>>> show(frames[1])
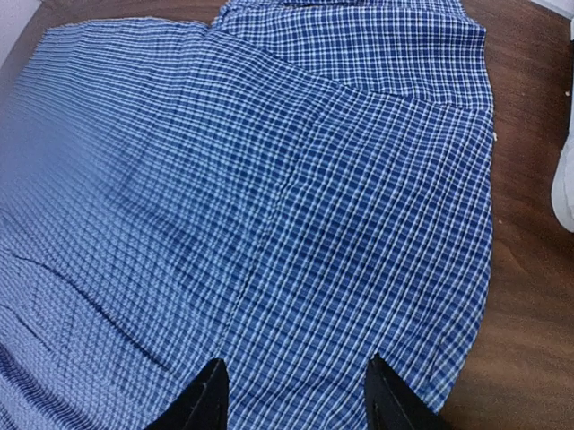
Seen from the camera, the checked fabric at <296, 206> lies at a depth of 174 mm.
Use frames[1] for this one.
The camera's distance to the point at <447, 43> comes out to 160 mm.
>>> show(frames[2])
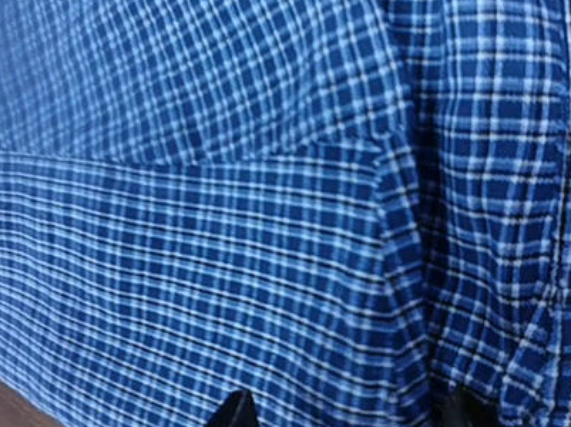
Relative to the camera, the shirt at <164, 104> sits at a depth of 134 mm.
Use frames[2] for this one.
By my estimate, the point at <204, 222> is 129 mm from the camera.
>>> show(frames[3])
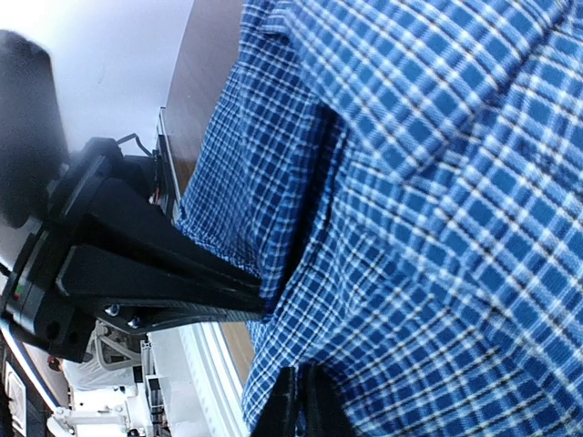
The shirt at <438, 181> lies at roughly 60 mm from the camera.
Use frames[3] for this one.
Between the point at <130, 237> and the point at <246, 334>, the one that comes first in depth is the point at <130, 237>.
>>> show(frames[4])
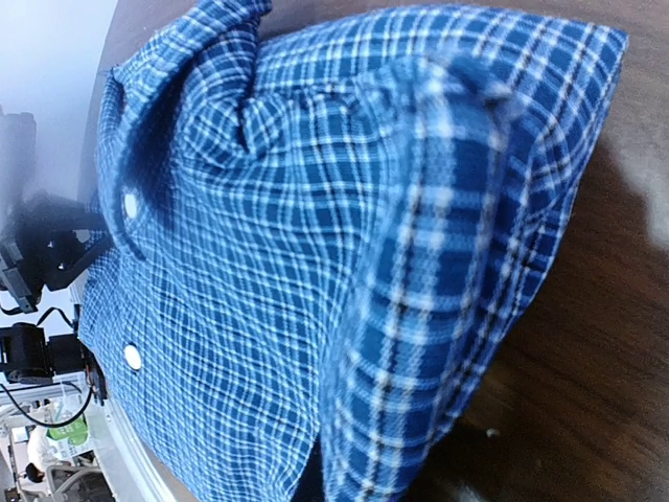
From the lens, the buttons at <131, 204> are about 141 mm away.
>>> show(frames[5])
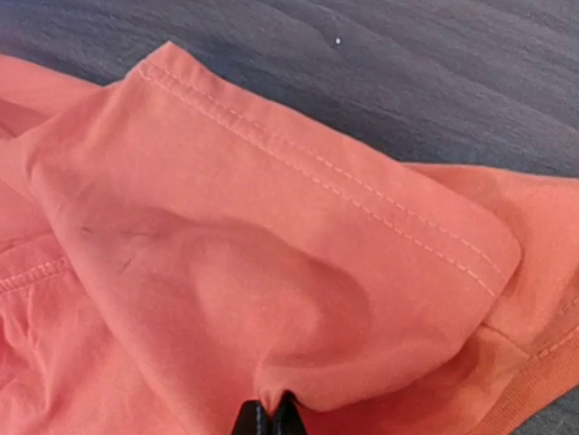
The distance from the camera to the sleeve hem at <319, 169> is 140 mm.
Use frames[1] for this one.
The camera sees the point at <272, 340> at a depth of 163 mm.
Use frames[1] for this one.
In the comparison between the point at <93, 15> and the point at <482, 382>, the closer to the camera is the point at <482, 382>.
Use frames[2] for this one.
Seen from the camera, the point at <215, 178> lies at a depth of 129 mm.
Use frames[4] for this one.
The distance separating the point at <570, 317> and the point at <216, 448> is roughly 136 mm.
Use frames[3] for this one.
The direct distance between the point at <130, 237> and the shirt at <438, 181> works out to 105 mm.
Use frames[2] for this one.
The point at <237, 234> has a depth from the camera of 124 mm.
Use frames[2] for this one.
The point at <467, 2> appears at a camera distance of 82 mm.
